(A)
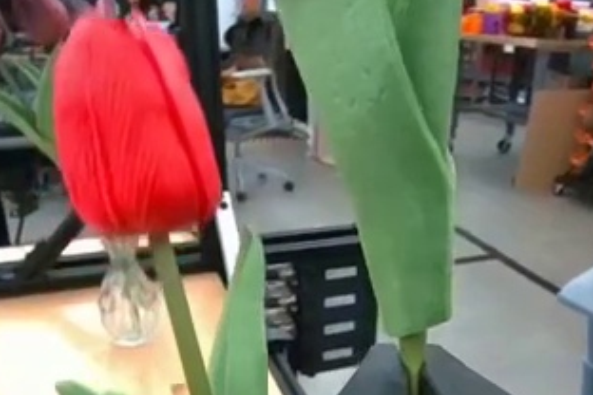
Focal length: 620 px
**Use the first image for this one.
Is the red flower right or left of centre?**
left

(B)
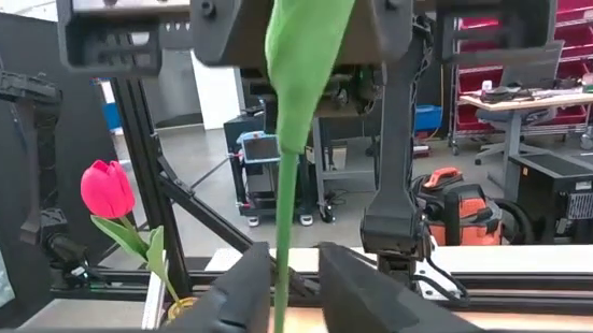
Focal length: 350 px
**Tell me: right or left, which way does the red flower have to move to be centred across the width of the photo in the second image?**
right

